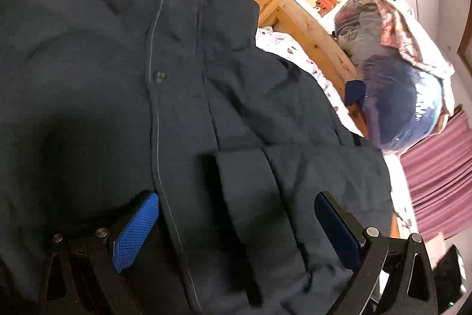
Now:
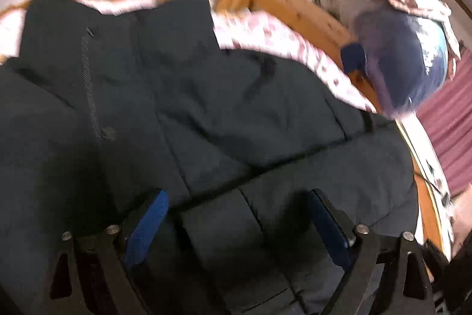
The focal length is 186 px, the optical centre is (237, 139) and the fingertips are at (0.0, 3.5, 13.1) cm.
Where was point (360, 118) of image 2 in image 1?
[352, 138]
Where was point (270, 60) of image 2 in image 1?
[296, 68]
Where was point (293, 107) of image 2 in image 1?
[307, 109]
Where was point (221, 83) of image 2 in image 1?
[259, 71]
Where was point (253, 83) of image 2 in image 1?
[282, 80]
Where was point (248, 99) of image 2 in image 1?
[276, 91]
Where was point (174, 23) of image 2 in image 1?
[234, 11]
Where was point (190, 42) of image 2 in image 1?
[242, 33]
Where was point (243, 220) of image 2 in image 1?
[264, 175]
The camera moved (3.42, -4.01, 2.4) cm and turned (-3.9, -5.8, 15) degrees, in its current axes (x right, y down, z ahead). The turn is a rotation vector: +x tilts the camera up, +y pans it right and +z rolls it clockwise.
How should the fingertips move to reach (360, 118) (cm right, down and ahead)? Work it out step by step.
Match in image 1: (352, 138)
Lens distortion: too large to triangulate
Depth ≈ 20.4 cm
Right of the camera ≈ 16.1 cm
Down from the camera ≈ -2.8 cm
Offset = (right, down, depth) - fingertips = (16.1, -2.8, 20.4) - (0.0, 3.5, 13.1) = (16.1, -6.3, 7.3) cm
Would closing now pinch that exact spot? no
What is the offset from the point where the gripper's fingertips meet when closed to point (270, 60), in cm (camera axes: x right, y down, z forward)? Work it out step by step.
Match in image 1: (296, 68)
Lens distortion: small
With the camera's turn undone = (296, 68) rotated by (3.9, 5.8, -15) degrees = (296, 34)
Parallax in x = 296 - 270 = 26 px
Pixels from centre = 296 - 237 = 59 px
Depth = (focal length · move right - pixels from centre · move ahead) / parallax = (186 · 3.42 - 59 · 2.4) / 26 = (636.12 - 141.6) / 26 = 494.52 / 26 = 19.0 cm
Right of the camera ≈ 3.6 cm
Down from the camera ≈ -8.7 cm
Offset = (right, down, depth) - fingertips = (3.6, -8.7, 19.0) - (0.0, 3.5, 13.1) = (3.6, -12.2, 5.9) cm
Would closing now pinch that exact spot? no
